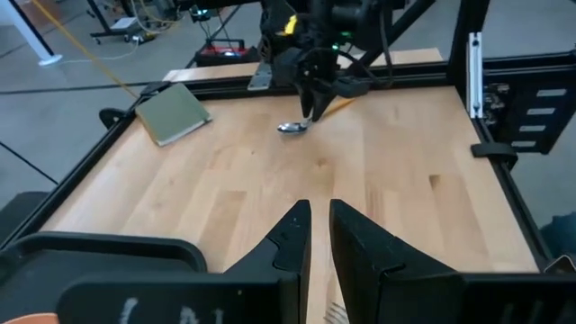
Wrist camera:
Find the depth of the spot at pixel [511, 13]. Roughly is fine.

2.66 metres

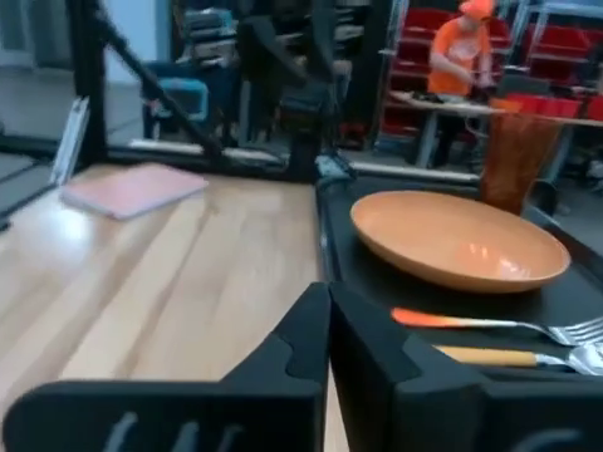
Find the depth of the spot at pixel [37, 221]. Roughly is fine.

0.46 metres

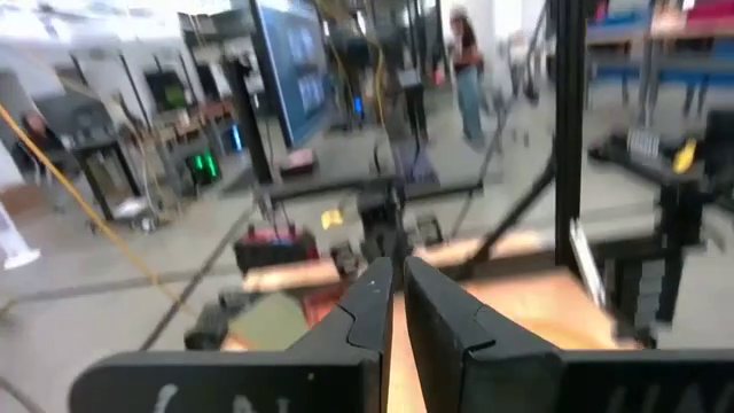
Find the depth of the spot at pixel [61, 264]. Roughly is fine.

3.37 metres

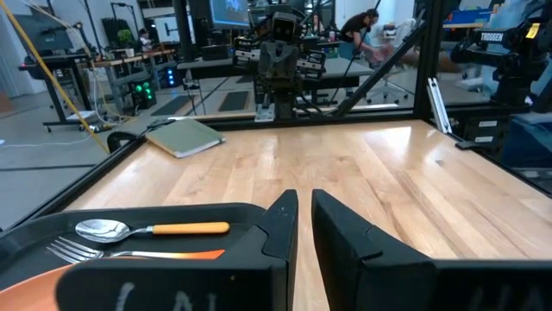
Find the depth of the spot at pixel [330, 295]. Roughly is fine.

0.08 metres

